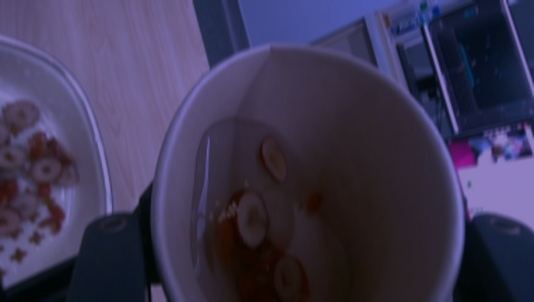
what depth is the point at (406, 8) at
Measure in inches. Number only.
51
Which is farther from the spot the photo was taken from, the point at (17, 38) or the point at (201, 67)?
point at (201, 67)
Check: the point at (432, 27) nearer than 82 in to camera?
Yes.
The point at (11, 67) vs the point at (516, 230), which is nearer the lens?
point at (516, 230)
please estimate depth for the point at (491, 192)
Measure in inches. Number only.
60
